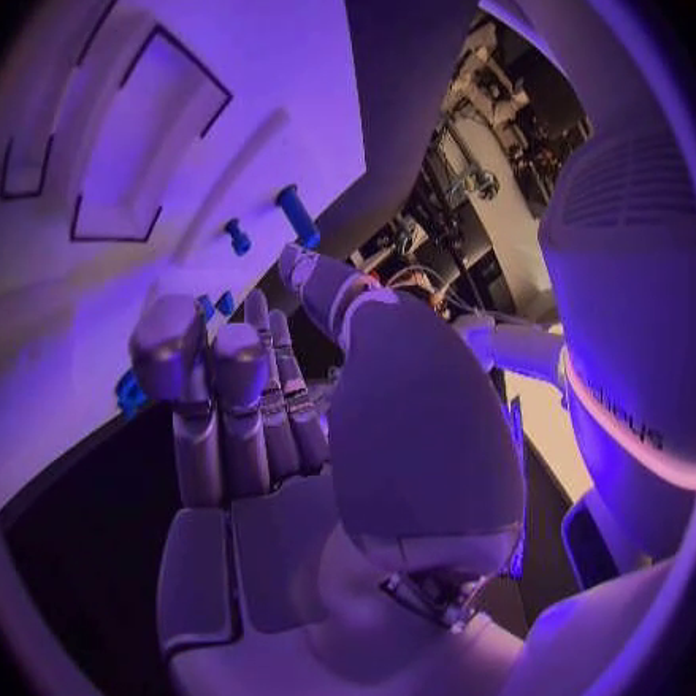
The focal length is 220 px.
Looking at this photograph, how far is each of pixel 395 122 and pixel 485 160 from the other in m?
2.981

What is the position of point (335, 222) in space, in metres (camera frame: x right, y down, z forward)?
(-0.020, -0.165, 0.327)

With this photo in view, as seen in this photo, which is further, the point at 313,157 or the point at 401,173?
the point at 401,173

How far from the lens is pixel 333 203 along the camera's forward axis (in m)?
0.258

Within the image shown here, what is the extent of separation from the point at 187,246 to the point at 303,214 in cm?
8.8

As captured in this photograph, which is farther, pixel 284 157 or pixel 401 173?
pixel 401 173

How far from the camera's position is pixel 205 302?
174 mm

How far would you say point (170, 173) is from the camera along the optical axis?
6.6 centimetres

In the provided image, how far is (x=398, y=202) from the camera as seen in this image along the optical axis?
1.652ft

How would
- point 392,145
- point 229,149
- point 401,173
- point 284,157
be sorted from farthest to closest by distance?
point 401,173, point 392,145, point 284,157, point 229,149

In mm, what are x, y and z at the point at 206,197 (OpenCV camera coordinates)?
(-84, -73, 99)

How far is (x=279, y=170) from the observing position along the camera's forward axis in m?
0.129

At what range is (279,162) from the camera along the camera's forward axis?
0.123m

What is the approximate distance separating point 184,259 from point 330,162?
14.3 centimetres

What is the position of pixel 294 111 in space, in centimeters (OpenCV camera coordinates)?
(-3.1, -11.3, 9.4)

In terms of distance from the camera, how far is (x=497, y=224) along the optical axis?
7.405 ft

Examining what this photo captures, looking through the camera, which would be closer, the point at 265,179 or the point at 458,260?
the point at 265,179

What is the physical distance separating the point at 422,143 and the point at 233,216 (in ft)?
0.991

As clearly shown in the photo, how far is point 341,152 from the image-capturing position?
167mm

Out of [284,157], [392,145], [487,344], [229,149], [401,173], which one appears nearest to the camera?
[229,149]

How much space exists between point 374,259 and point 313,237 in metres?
1.569

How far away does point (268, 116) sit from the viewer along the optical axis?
0.086m

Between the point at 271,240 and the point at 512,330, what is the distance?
0.512 meters
